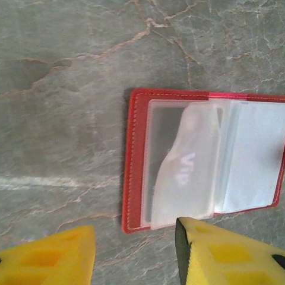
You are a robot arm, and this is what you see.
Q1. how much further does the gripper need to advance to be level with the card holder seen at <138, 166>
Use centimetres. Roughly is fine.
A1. 7

